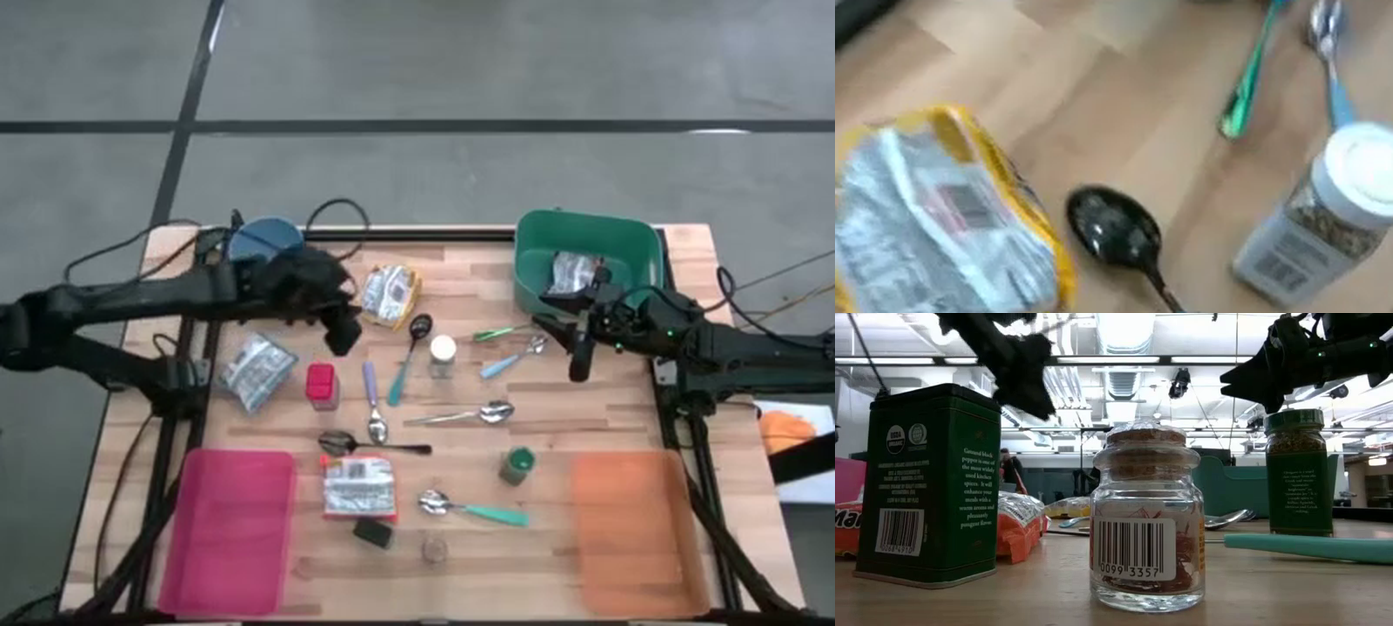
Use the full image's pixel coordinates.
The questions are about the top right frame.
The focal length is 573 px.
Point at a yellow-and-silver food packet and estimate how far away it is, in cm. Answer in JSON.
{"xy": [943, 243], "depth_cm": 26.9}
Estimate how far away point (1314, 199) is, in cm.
24.0
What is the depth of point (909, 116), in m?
0.30
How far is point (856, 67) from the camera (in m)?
0.35
